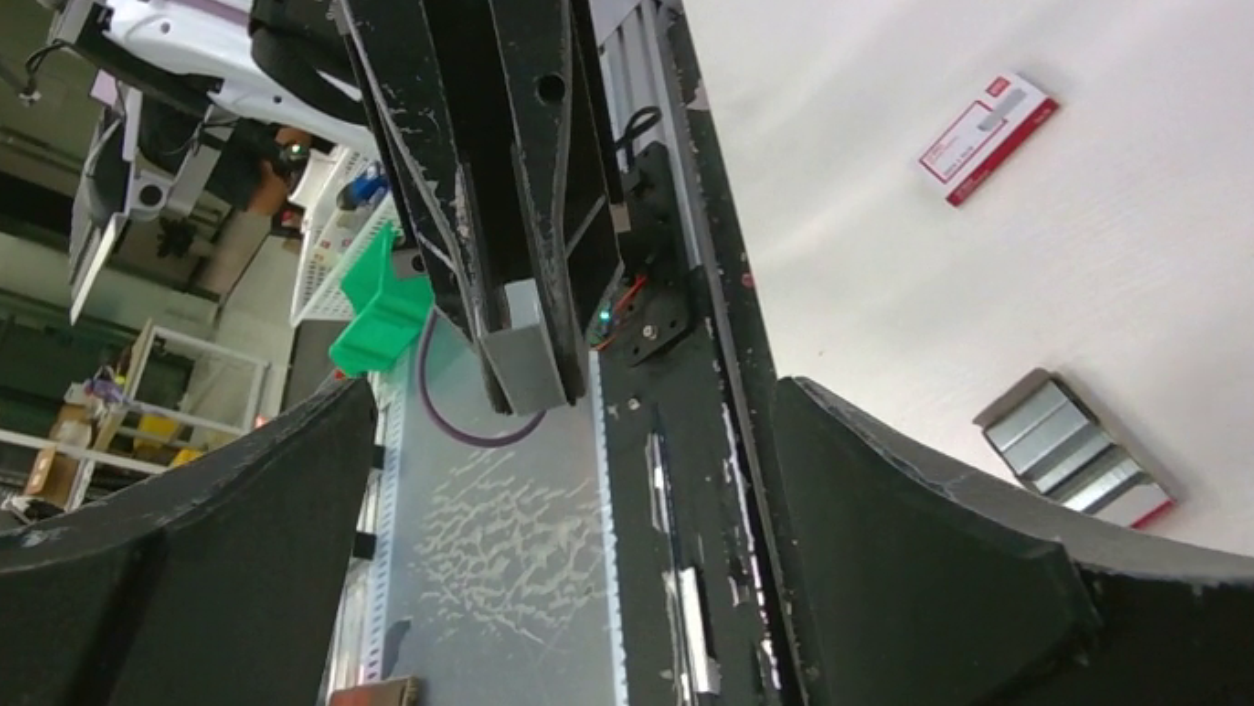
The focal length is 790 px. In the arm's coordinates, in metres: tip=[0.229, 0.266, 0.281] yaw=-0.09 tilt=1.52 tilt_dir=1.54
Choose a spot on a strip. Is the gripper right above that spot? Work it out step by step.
Strip: at (534, 364)
Spot straight below the gripper: (1142, 613)
Error right in the image: about -0.025 m
Error up in the image: about 0.021 m
Image right, in the arm's axes = (cos(yaw), sin(yaw)) = (cos(-0.09), sin(-0.09)) = (0.996, -0.090)
Image up, in the arm's axes = (-sin(yaw), cos(yaw)) = (0.090, 0.996)
Move = error right * image right + error up * image up = -0.025 * (0.996, -0.090) + 0.021 * (0.090, 0.996) = (-0.023, 0.023) m
Target = tip + move = (0.229, 0.266) + (-0.023, 0.023) = (0.206, 0.289) m
Distance to move = sqrt((-0.023)^2 + 0.023^2) = 0.033 m
Lined up (within 0.02 m)? 0.033 >= 0.02, so no
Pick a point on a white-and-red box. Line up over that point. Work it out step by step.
White-and-red box: at (988, 138)
Spot straight below the gripper: (1142, 613)
Error right in the image: about 0.016 m (measured in the arm's xy plane; from this camera angle, the point appears left of the landing spot)
Error up in the image: about 0.229 m
Image right, in the arm's axes = (cos(yaw), sin(yaw)) = (cos(-0.09), sin(-0.09)) = (0.996, -0.090)
Image up, in the arm's axes = (-sin(yaw), cos(yaw)) = (0.090, 0.996)
Move = error right * image right + error up * image up = 0.016 * (0.996, -0.090) + 0.229 * (0.090, 0.996) = (0.037, 0.227) m
Target = tip + move = (0.229, 0.266) + (0.037, 0.227) = (0.266, 0.493) m
Distance to move = sqrt(0.037^2 + 0.227^2) = 0.230 m
Lined up before the move (within 0.02 m)? 0.230 >= 0.02, so no
